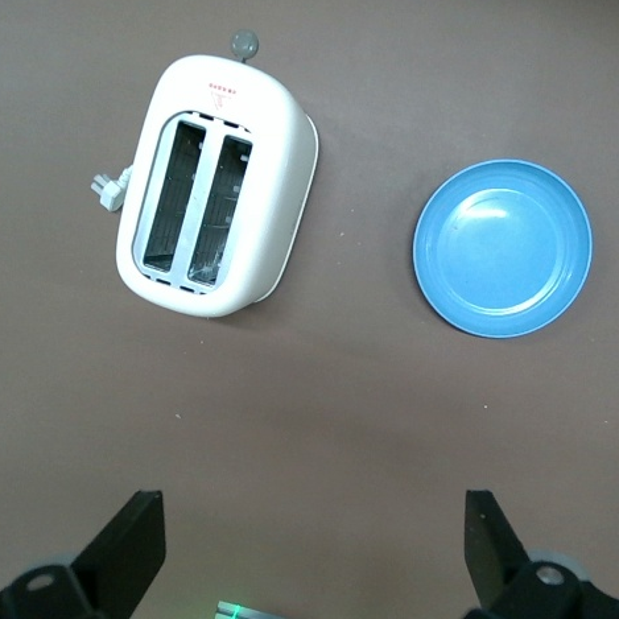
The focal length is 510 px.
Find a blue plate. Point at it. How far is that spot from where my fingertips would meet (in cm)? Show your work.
Where the fingertips would meet: pixel (316, 501), depth ≈ 16.4 cm
Blue plate: pixel (504, 242), depth ≈ 57.9 cm
Forward = object depth - fingertip depth = 57.9 - 16.4 = 41.5 cm
Right of the fingertips ≈ 18.7 cm
Down from the fingertips ≈ -13.7 cm
Straight-line distance = √(forward² + right² + down²) = √(41.5² + 18.7² + (-13.7)²) = 47.5 cm
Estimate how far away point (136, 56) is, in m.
0.575
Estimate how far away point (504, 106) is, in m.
0.567
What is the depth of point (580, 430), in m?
0.617
